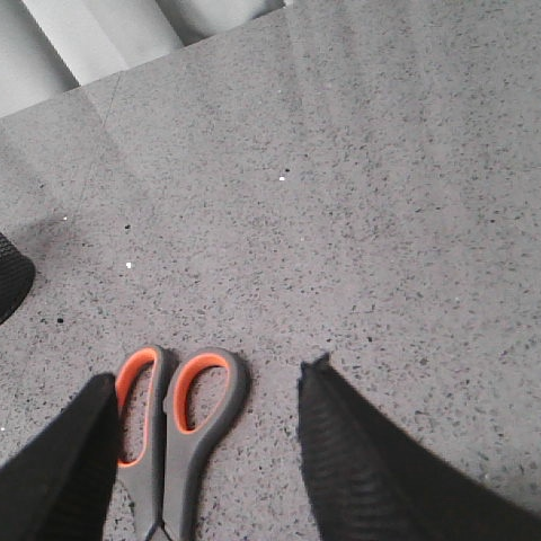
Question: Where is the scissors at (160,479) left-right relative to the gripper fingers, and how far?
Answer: Left by 0.023 meters.

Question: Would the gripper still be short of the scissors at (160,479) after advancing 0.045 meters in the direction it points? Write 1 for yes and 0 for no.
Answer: 1

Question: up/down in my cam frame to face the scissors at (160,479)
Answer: Down.

